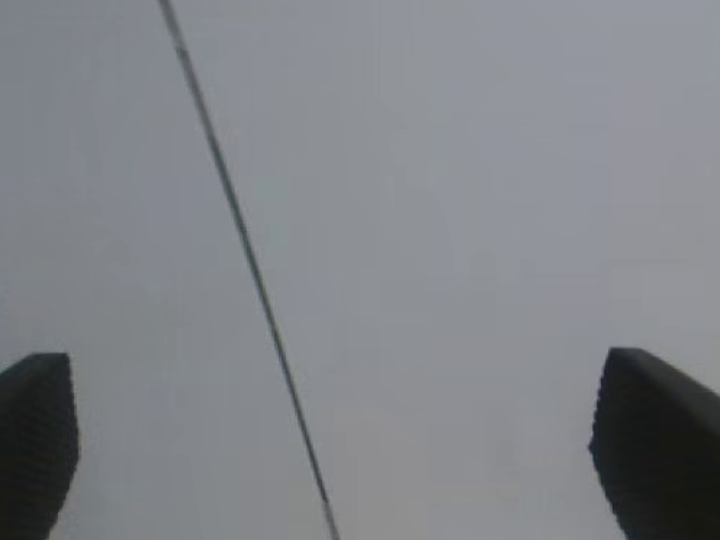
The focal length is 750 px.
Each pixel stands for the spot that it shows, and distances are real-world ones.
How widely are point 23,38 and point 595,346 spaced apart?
412 mm

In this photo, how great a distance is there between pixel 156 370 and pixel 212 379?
3.4cm

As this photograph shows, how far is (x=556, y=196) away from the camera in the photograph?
494mm

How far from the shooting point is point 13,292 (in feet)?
1.320

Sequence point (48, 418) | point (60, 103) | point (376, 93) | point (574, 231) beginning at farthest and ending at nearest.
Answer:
point (574, 231) → point (376, 93) → point (60, 103) → point (48, 418)

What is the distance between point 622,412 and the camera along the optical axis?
117mm

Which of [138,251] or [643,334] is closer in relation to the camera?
[138,251]

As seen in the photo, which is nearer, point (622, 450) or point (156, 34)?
point (622, 450)

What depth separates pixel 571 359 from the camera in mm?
535

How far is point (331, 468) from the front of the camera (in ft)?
1.638

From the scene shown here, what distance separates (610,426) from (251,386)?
1.187 ft

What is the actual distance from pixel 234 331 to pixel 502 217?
18.5 centimetres

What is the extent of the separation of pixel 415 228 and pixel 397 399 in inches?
4.58

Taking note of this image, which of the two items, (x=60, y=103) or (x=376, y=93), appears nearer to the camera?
(x=60, y=103)

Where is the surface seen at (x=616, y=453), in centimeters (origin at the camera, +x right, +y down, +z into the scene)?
(3.9, 2.8, 11.9)

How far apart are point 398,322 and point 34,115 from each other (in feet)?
0.807

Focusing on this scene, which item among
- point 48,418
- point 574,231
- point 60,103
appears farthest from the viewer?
point 574,231

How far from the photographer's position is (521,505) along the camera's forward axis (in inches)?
21.93

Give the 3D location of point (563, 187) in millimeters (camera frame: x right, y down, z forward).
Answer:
(134, -54, 493)

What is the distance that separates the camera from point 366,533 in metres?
0.523

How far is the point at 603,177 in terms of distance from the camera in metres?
0.501

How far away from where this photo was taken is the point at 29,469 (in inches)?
4.21

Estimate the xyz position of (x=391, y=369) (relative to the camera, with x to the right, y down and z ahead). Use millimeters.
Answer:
(20, 64, 491)
